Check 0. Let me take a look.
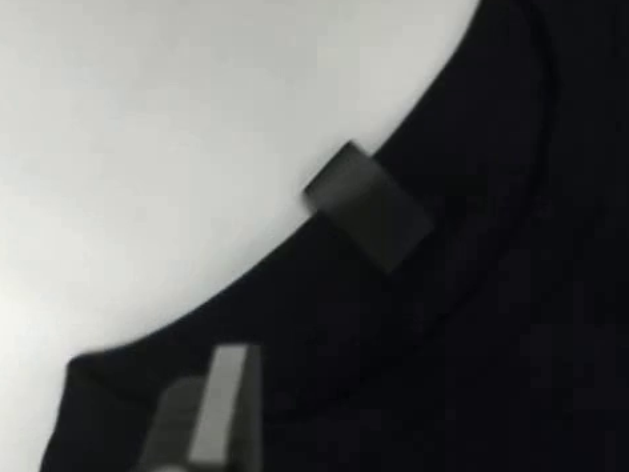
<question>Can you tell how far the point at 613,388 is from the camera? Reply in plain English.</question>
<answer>Its depth is about 33.3 centimetres.</answer>
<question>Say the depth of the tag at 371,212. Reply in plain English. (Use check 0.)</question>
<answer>Approximately 30.5 centimetres.</answer>
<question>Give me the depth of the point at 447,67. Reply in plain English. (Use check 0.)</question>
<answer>Maybe 30.1 centimetres.</answer>
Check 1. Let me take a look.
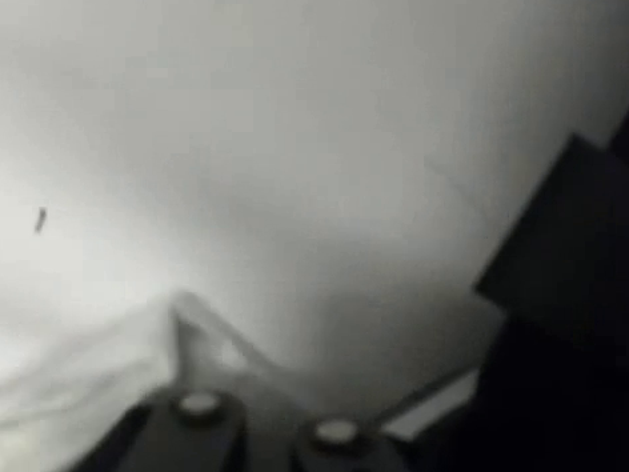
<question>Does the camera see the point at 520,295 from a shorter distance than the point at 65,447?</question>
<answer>yes</answer>
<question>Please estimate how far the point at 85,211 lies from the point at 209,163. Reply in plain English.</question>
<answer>Just about 2.5 centimetres.</answer>
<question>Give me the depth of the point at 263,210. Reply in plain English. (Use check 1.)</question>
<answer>Roughly 18.5 centimetres from the viewpoint.</answer>
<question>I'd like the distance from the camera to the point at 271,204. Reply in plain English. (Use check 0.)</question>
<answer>30.3 centimetres.</answer>
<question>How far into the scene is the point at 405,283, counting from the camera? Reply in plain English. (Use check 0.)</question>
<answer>Maybe 31.3 centimetres.</answer>
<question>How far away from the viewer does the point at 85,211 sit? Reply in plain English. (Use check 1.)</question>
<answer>Roughly 18.3 centimetres from the viewpoint.</answer>
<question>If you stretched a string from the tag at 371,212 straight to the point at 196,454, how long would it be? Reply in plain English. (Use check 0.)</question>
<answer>It comes to 18.9 centimetres.</answer>
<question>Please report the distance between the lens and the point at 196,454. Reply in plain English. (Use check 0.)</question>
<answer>12.3 centimetres from the camera.</answer>
